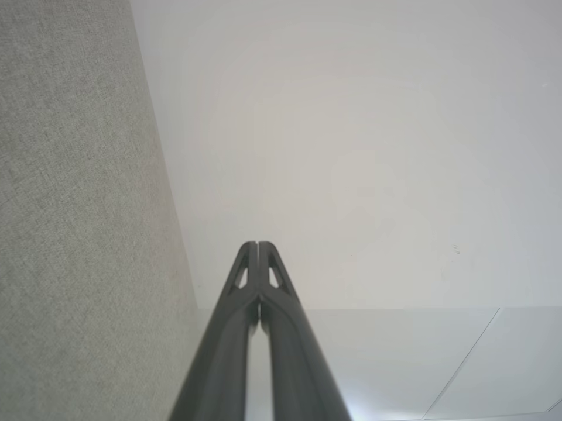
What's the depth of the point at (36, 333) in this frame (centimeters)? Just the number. 14.7
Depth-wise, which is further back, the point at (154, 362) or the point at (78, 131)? point at (154, 362)
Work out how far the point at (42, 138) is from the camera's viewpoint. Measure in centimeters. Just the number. 15.1
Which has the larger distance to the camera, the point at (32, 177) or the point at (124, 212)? point at (124, 212)
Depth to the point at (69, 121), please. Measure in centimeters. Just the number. 17.3
